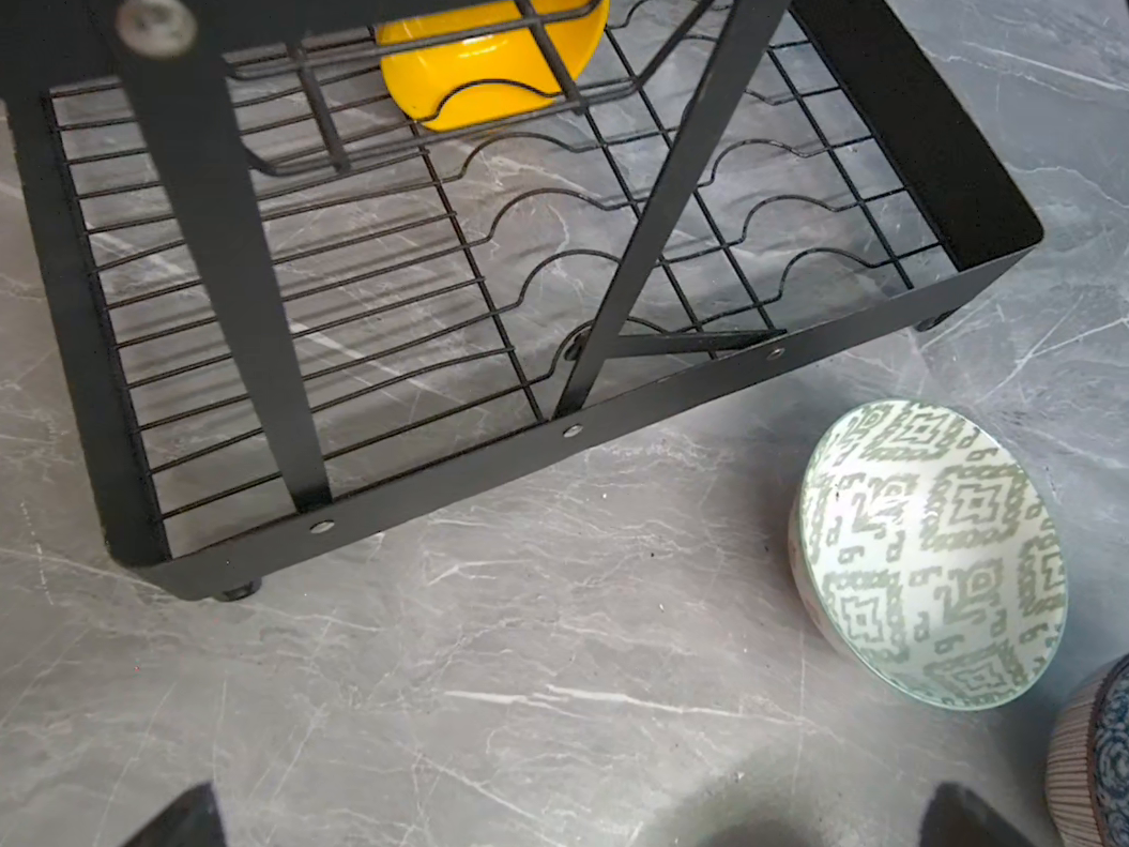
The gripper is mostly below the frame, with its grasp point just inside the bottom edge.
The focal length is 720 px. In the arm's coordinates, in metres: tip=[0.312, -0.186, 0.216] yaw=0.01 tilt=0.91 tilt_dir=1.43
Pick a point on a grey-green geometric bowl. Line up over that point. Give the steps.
Grey-green geometric bowl: pixel (928, 570)
Spot straight below the gripper: (467, 791)
Gap right in the image ≈ 0.211 m
Gap up in the image ≈ 0.085 m
Image right, in the arm's axes = (cos(yaw), sin(yaw)) = (cos(0.01), sin(0.01)) = (1.000, 0.010)
Image up, in the arm's axes = (-sin(yaw), cos(yaw)) = (-0.010, 1.000)
Move = gap right · image right + gap up · image up = 0.211 · (1.000, 0.010) + 0.085 · (-0.010, 1.000) = (0.210, 0.087) m
Target = tip + move = (0.312, -0.186) + (0.210, 0.087) = (0.522, -0.099) m
Length of the move = √(0.210² + 0.087²) = 0.227 m
Lined up before moving (within 0.02 m)? 0.227 ≥ 0.02, so no
